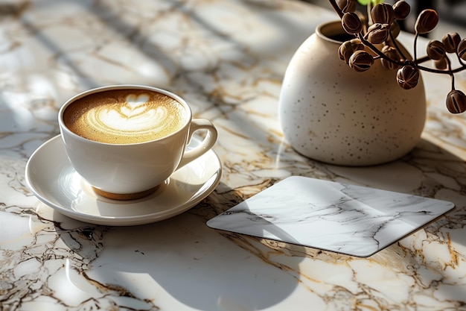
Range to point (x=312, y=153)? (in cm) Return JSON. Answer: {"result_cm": 83.4}
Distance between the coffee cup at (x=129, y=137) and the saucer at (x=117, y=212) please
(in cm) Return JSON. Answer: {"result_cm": 5.7}
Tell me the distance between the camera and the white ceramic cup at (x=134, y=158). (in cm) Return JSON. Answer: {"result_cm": 71.7}
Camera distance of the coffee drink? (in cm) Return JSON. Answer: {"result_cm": 76.4}
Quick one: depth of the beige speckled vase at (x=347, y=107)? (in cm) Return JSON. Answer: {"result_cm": 80.1}
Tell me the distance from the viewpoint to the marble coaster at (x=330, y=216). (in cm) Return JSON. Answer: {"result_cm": 74.8}
